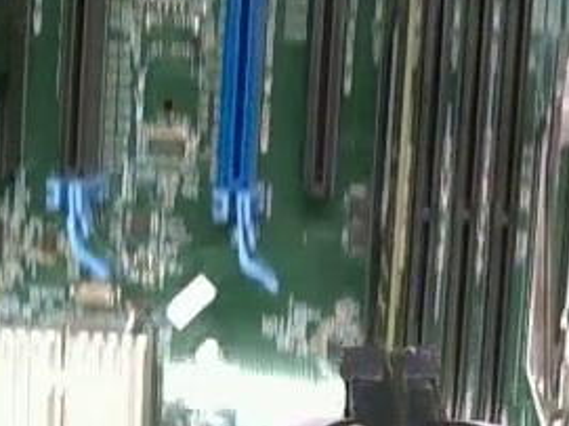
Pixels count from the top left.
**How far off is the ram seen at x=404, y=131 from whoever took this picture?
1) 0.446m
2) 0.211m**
2) 0.211m

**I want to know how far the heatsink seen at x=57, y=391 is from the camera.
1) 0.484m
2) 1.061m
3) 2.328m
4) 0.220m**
4) 0.220m

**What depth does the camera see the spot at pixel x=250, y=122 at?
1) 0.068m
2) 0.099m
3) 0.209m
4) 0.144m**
3) 0.209m

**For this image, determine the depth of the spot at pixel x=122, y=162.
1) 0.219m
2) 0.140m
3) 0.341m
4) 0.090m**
1) 0.219m

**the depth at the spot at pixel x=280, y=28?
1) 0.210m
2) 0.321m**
1) 0.210m

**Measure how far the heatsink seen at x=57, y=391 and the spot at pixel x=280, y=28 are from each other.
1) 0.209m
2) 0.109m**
2) 0.109m

